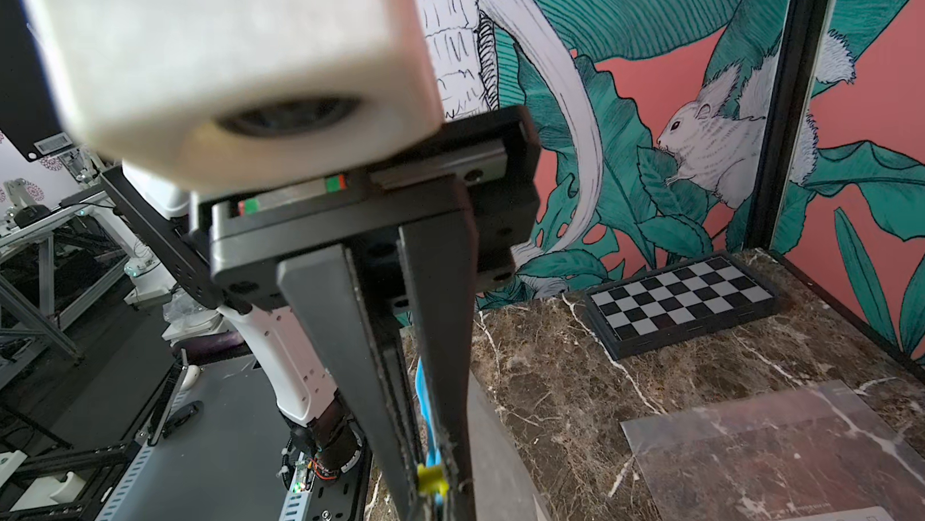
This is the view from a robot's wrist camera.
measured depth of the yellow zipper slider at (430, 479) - 9cm
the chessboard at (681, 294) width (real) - 12cm
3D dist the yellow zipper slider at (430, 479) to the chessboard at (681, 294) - 65cm
